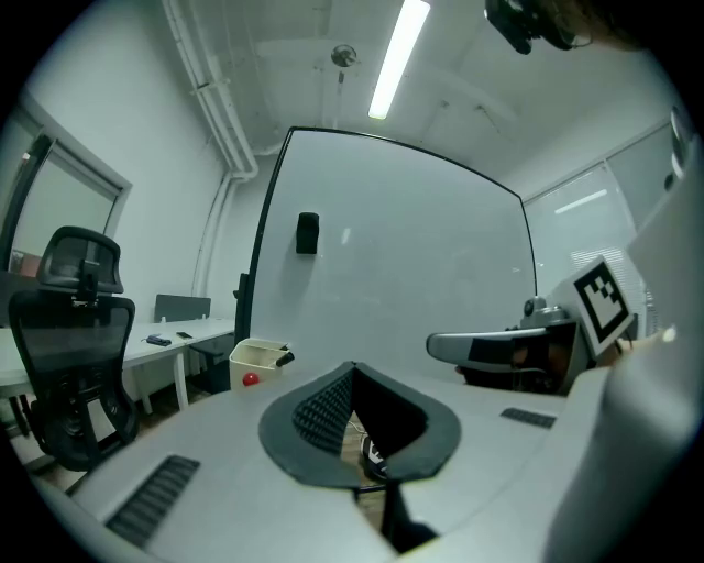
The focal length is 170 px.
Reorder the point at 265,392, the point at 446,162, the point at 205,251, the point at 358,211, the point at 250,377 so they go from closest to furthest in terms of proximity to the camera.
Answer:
the point at 265,392 < the point at 250,377 < the point at 358,211 < the point at 446,162 < the point at 205,251

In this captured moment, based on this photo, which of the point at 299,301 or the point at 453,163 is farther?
the point at 453,163

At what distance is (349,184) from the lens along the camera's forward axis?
1.534ft

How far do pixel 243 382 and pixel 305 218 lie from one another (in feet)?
1.299

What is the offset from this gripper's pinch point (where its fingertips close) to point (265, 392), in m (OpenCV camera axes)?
(-0.046, -0.004, -0.050)

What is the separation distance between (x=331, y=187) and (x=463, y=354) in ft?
1.666

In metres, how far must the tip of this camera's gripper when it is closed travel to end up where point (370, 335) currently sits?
0.328

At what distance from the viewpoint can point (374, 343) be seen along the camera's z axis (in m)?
0.422

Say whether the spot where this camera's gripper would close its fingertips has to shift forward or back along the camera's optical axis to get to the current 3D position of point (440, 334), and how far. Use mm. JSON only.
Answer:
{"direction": "forward", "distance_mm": 27}

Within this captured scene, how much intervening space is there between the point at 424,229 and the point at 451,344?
1.458 feet

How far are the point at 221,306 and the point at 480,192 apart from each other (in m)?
2.627

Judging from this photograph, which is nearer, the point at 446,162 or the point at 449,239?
the point at 449,239

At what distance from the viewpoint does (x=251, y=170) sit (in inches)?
73.12

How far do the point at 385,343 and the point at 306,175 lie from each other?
54.8 centimetres

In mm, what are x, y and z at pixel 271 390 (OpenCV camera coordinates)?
(-36, 49, 62)

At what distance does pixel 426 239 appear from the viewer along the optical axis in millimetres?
481

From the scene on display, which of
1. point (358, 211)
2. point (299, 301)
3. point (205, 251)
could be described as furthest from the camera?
point (205, 251)

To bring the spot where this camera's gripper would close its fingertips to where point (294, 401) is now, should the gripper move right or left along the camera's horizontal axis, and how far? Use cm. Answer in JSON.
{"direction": "left", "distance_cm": 3.0}

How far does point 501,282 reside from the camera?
0.517 metres

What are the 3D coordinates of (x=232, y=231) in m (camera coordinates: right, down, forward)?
(-1.581, -0.667, 1.896)

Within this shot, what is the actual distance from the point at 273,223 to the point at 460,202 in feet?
2.139

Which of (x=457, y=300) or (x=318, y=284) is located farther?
(x=457, y=300)

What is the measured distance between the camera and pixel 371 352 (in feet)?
1.370

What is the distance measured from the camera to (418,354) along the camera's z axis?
1.430 feet

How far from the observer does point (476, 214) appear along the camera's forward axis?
1.757ft

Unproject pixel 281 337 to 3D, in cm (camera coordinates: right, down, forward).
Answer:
(-17.8, 14.2, 39.1)

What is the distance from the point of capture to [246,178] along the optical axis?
1.922 m
